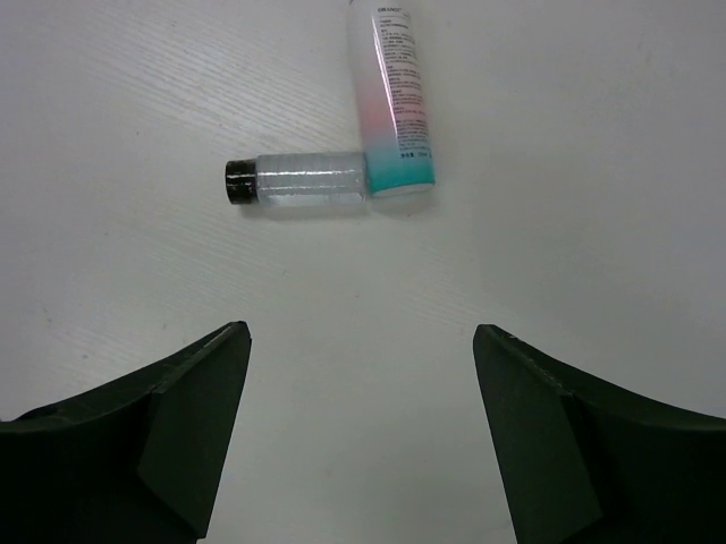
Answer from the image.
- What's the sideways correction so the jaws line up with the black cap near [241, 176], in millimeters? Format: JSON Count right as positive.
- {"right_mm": -76}
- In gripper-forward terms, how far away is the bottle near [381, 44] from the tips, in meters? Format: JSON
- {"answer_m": 0.203}
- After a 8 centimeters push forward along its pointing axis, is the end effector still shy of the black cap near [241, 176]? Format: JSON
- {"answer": true}
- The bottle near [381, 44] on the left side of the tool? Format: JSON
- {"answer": false}
